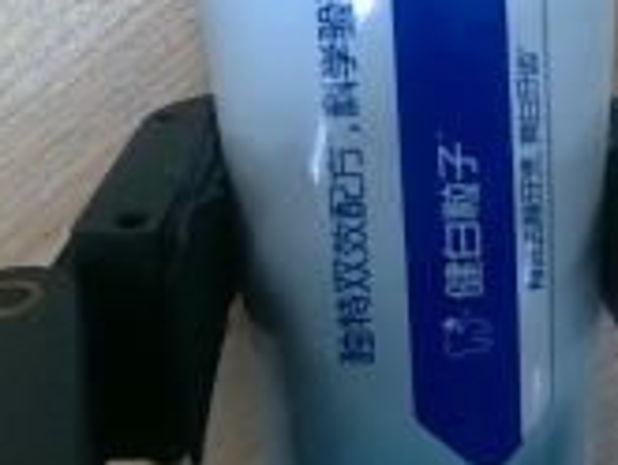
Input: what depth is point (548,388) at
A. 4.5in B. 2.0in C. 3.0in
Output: C
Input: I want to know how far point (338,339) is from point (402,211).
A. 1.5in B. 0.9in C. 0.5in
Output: C
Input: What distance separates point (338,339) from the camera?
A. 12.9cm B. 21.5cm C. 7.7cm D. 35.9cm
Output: C
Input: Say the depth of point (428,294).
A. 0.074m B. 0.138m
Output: A
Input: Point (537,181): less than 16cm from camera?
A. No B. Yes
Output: B
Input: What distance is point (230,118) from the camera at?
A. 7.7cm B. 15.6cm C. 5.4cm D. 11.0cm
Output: A
